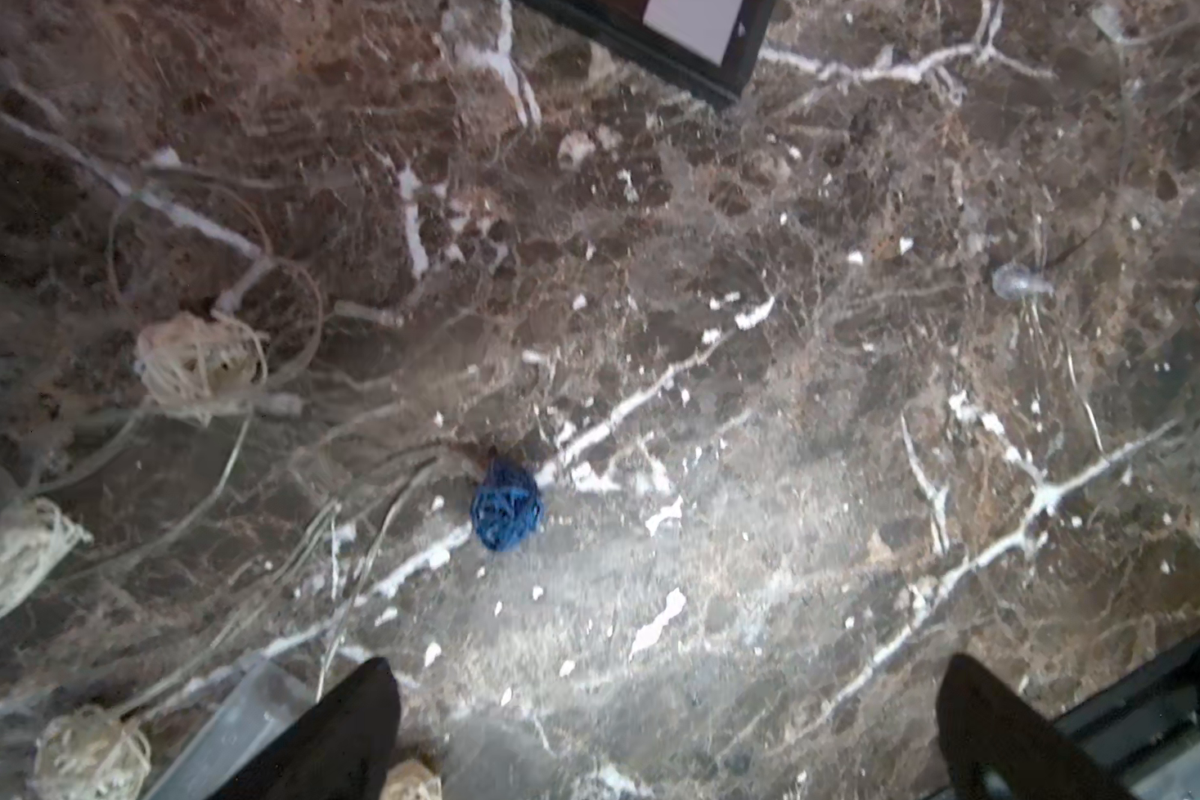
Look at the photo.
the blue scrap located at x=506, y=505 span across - 1.0in.
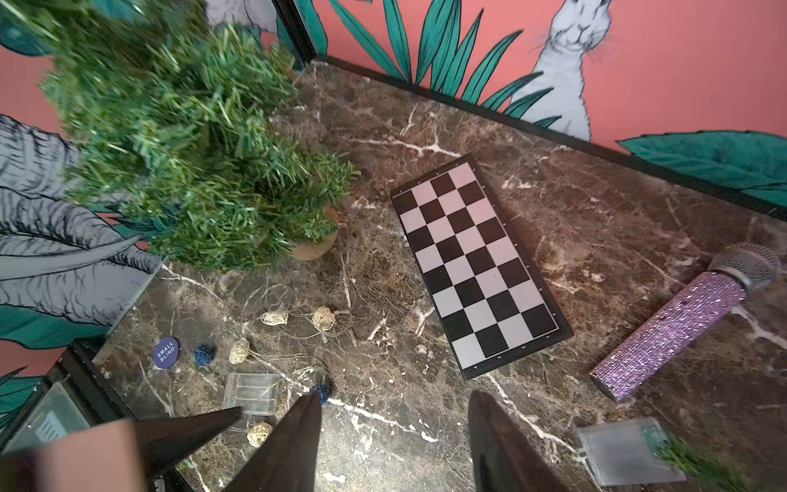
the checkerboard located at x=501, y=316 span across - 5.6in.
